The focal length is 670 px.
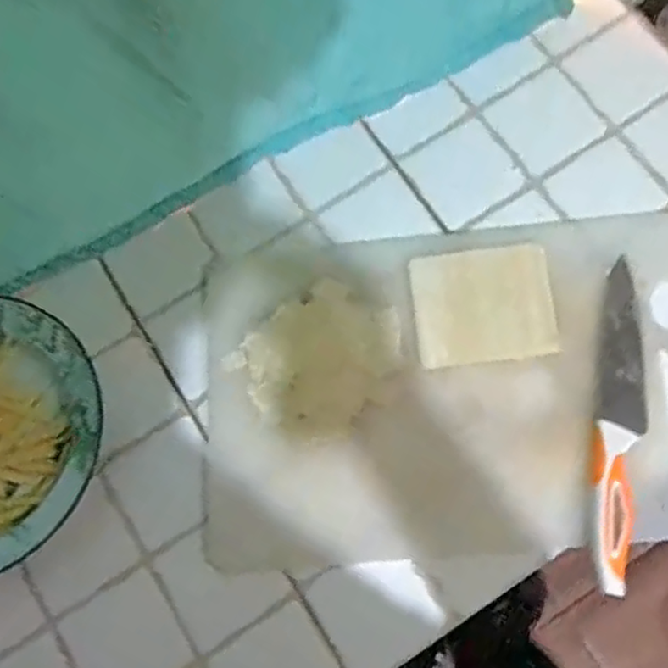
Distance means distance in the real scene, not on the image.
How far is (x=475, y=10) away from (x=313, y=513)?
0.40 meters

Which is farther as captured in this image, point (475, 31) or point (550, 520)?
point (475, 31)

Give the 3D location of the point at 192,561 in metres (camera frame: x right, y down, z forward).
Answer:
(-0.103, 0.167, 0.493)

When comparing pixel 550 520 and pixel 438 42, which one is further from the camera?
pixel 438 42

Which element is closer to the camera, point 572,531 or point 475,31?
point 572,531

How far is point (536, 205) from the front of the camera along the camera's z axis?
53.8 centimetres

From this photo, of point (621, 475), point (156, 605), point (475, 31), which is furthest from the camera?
point (475, 31)

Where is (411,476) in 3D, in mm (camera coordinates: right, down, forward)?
(58, 106, 490)

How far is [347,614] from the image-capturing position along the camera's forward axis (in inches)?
18.37

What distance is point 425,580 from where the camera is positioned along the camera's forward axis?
462 mm

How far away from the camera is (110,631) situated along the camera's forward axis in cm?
48.8

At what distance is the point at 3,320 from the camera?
0.54 m

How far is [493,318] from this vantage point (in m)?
0.51

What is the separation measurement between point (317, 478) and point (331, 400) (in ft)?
0.20

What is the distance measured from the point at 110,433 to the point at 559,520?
13.09 inches

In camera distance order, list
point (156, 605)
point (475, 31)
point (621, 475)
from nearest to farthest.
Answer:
point (621, 475), point (156, 605), point (475, 31)

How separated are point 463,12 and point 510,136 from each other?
0.10 metres

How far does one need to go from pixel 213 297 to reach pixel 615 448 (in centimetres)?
32.7

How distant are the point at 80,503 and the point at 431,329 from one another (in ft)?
0.94

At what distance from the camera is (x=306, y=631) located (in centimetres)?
46.8

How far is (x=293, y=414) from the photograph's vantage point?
507 mm

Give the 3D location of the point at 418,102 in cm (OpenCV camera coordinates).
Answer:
(7.3, -19.5, 58.3)

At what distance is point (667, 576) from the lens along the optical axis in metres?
1.25
